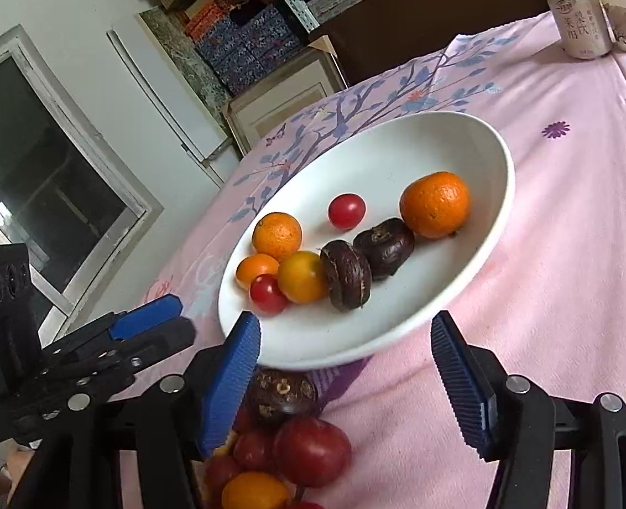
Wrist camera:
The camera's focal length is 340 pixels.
closer to camera (the white plate near (500, 185) vs the red tomato near (266, 293)) - The white plate
viewer distance to the dark brown fruit near (345, 275) - 19.3 centimetres
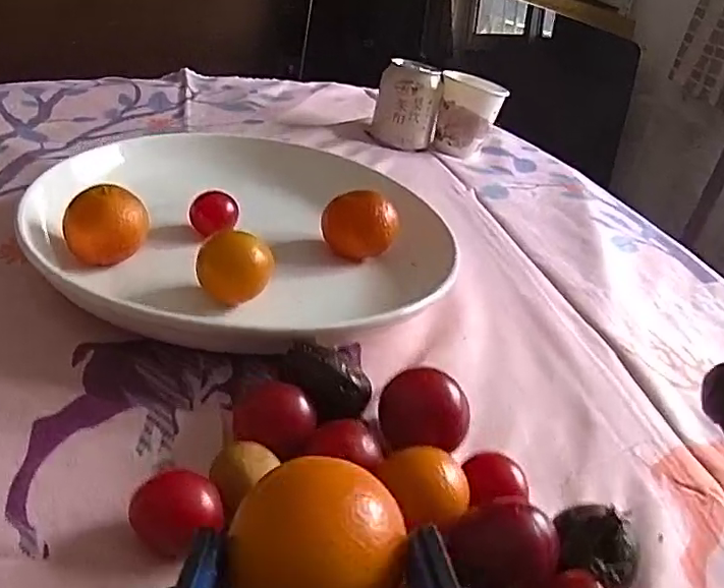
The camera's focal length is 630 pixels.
closer to camera (the can near (405, 104) vs the spot at (71, 419)) - The spot at (71, 419)
viewer distance to the paper cup near (468, 114) - 64.5 centimetres
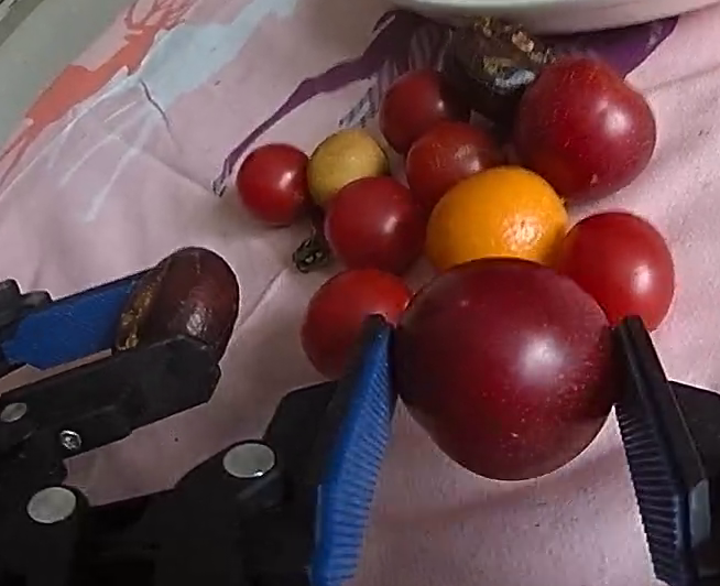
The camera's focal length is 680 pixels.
closer to camera (the dark red plum near (509, 366) vs the spot at (34, 140)) - The dark red plum near (509, 366)
viewer distance to the spot at (554, 175) - 16.9 centimetres
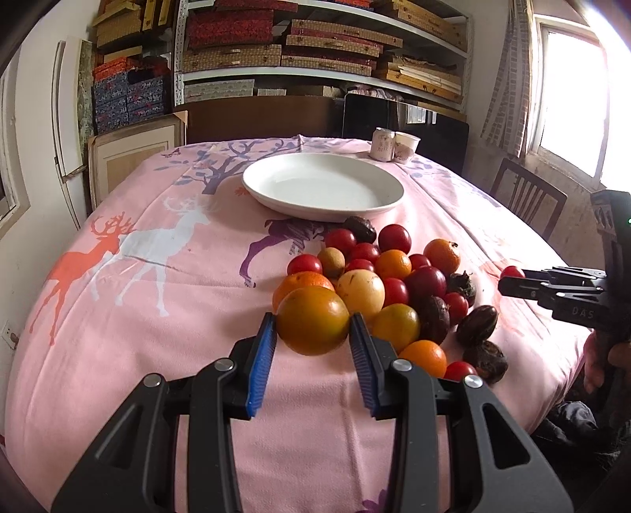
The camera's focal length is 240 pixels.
closer to camera (the spot at (482, 199) vs the pink deer-print tablecloth near (130, 284)) - The pink deer-print tablecloth near (130, 284)
viewer distance to the yellow-orange fruit near (313, 320) - 10.4 centimetres
